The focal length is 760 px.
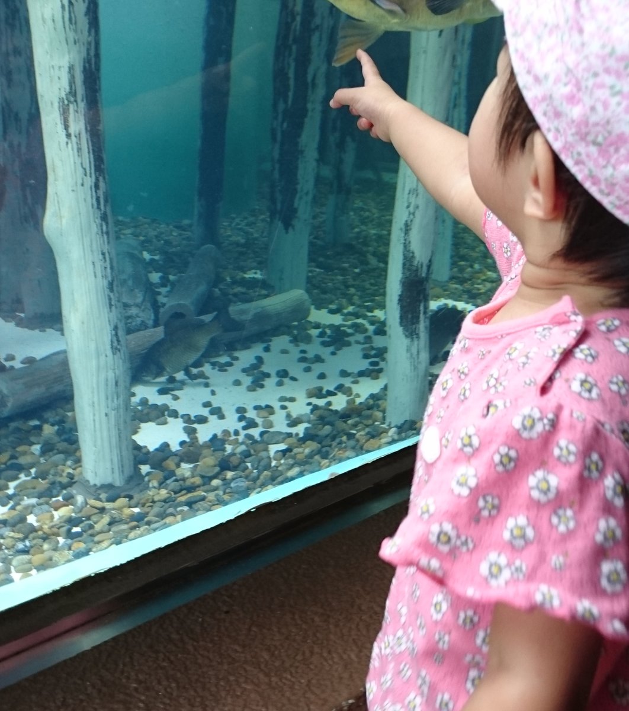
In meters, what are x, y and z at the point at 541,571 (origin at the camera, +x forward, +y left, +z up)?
(0.49, -0.15, -0.14)

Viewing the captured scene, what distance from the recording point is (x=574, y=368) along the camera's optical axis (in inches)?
20.2

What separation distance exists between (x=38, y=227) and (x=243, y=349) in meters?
0.51

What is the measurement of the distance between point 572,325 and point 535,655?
23 centimetres

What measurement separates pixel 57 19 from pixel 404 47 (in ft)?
2.70

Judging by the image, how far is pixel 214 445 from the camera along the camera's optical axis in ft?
5.40

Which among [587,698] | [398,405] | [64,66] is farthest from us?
[398,405]

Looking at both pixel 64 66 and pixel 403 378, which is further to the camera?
pixel 403 378

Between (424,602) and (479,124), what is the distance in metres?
0.42

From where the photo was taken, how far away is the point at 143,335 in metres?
1.47

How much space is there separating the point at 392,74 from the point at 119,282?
820mm

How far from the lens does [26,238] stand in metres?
1.26

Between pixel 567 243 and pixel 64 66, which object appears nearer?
pixel 567 243

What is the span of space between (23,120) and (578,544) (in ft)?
3.48

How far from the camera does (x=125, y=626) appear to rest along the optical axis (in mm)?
1389

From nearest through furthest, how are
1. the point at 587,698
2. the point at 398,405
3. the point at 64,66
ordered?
the point at 587,698, the point at 64,66, the point at 398,405

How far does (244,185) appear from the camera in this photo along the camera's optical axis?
1.53 metres

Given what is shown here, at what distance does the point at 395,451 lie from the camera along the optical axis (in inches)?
74.9

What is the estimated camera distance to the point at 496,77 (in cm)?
55

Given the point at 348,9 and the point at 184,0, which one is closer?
the point at 184,0

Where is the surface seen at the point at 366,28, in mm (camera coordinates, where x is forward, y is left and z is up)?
(1589, -110, 687)

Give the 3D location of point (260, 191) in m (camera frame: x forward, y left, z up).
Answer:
(1.56, 0.11, 0.34)

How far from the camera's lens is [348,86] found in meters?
1.62
